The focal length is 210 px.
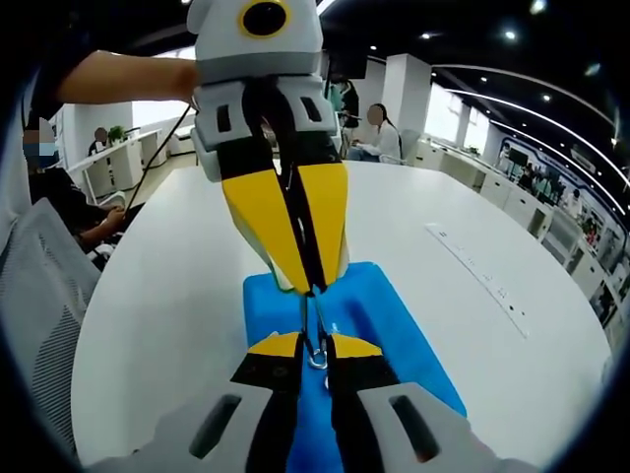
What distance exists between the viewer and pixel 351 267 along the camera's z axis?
0.187 metres

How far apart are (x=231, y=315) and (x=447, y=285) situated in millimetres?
274

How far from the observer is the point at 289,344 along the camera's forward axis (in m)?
0.093

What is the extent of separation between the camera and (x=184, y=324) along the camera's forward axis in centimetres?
16.4

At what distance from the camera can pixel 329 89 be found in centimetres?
143.9

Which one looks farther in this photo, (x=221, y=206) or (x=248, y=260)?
(x=221, y=206)

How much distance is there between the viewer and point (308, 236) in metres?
0.080

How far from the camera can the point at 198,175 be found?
489 millimetres

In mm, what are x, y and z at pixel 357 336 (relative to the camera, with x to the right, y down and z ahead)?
(39, 90, 179)

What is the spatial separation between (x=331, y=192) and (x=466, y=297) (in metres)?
0.268

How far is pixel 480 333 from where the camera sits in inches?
7.02

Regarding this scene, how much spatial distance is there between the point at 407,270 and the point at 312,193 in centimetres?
23.2

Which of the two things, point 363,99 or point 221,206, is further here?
point 363,99

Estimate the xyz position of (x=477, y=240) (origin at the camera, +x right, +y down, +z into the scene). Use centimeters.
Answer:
(35.8, 0.0, 36.2)

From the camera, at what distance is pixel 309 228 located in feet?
0.261

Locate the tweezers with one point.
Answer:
[312,326]

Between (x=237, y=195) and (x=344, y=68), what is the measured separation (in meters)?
1.886

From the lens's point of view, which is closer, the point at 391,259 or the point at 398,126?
the point at 391,259
